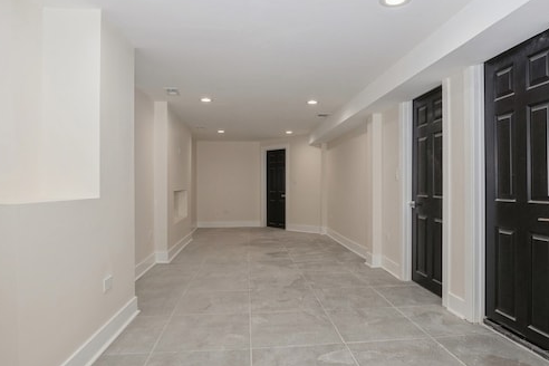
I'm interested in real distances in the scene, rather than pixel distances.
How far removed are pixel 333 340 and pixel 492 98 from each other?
2.26 meters

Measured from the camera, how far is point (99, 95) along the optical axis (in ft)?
7.77

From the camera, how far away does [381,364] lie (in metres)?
2.07

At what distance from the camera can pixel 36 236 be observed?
1720 millimetres

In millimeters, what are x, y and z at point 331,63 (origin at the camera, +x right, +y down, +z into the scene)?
(583, -1201, 3318)

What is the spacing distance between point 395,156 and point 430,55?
5.77ft

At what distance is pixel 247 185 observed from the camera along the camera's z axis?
949cm

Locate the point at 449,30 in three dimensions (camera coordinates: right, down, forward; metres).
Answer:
(1.29, -1.12, 2.41)

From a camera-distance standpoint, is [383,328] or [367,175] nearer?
[383,328]

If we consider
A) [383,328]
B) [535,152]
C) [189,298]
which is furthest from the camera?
[189,298]

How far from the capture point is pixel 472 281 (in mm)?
2687

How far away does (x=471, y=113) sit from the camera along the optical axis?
2696 millimetres

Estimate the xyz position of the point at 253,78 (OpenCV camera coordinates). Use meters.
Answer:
(-0.23, -1.19, 3.81)

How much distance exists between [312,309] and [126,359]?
1579 millimetres

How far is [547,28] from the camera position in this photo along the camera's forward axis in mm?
2021

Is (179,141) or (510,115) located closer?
(510,115)

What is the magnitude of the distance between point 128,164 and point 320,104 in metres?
3.09

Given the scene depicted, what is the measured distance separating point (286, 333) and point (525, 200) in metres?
1.99

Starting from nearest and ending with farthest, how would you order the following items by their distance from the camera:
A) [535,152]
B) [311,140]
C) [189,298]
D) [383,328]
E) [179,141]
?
[535,152]
[383,328]
[189,298]
[179,141]
[311,140]

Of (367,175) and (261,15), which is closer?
(261,15)

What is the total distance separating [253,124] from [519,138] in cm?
502

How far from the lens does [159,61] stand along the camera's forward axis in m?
3.34

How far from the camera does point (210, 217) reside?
9.44 m
